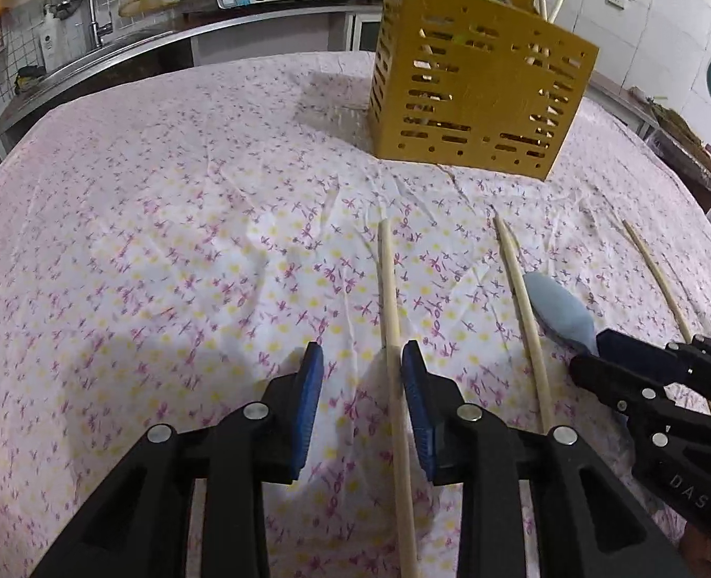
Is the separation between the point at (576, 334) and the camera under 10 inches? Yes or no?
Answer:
Yes.
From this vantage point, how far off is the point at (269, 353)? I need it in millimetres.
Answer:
Roughly 128 millimetres.
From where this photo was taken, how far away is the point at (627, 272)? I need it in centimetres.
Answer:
18.1 centimetres or so.
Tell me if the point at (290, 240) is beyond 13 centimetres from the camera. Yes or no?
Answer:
Yes.
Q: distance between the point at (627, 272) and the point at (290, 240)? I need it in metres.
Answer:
My estimate is 0.241 metres.
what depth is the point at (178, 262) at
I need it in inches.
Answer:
Approximately 5.8 inches.
